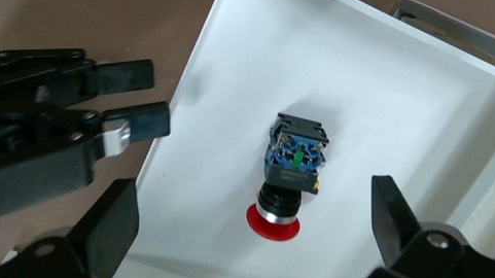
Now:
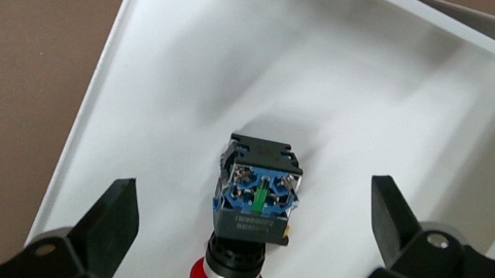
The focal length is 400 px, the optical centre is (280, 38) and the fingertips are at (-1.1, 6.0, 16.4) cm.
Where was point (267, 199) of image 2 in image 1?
[303, 159]
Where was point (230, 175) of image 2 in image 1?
[277, 141]
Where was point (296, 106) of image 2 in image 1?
[327, 94]
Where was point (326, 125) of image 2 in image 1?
[349, 109]
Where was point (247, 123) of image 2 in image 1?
[290, 105]
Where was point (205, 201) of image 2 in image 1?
[258, 160]
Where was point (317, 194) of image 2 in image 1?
[341, 160]
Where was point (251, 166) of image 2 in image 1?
[292, 134]
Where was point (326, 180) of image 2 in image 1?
[348, 148]
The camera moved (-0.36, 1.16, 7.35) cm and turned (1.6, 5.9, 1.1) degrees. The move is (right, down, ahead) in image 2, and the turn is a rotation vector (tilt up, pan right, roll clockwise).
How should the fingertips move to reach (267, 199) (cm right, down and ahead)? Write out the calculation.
Same point in image 1: (303, 159)
Lens distortion: small
Corrected for the turn = (303, 159) rotated by (-1.6, -5.9, -1.1) degrees = (264, 171)
Shift in y = 171 - 199 = -28 px
Pixels from centre = 171 - 38 = 133 px
Depth = (focal length * move down - pixels from centre * move ahead) / shift = (400 * 1.16 - 133 * 7.35) / (-28) = (464 - 977.55) / (-28) = -513.55 / (-28) = 18.3 cm
Right of the camera = (x - centre x) * depth / focal length = (267 - 280) * 18.3 / 400 = -0.6 cm
Down from the camera = (y - centre y) * depth / focal length = (199 - 38) * 18.3 / 400 = 7.4 cm
From the fingertips = (right, down, depth) - fingertips = (-0.6, 7.4, 18.3) - (-1.1, 6.0, 16.4) = (0.5, 1.4, 1.9) cm
Between the fingers? no
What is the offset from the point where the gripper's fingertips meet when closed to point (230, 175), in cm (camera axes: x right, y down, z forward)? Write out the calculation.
Same point in image 1: (277, 141)
Lens distortion: small
Corrected for the turn = (277, 141) rotated by (-1.6, -5.9, -1.1) degrees = (238, 154)
Shift in y = 154 - 175 = -21 px
Pixels from centre = 154 - 38 = 116 px
Depth = (focal length * move down - pixels from centre * move ahead) / shift = (400 * 1.16 - 116 * 7.35) / (-21) = (464 - 852.6) / (-21) = -388.6 / (-21) = 18.5 cm
Right of the camera = (x - centre x) * depth / focal length = (230 - 280) * 18.5 / 400 = -2.3 cm
Down from the camera = (y - centre y) * depth / focal length = (175 - 38) * 18.5 / 400 = 6.3 cm
From the fingertips = (right, down, depth) - fingertips = (-2.3, 6.3, 18.5) - (-1.1, 6.0, 16.4) = (-1.2, 0.3, 2.1) cm
Between the fingers? no
